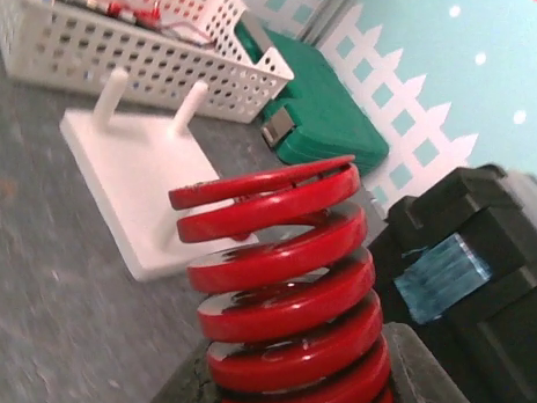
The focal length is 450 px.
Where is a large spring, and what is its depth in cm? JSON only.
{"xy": [292, 320], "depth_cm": 6.9}
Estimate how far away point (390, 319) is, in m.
0.405
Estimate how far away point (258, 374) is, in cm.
6.9
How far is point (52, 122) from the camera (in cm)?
36.7
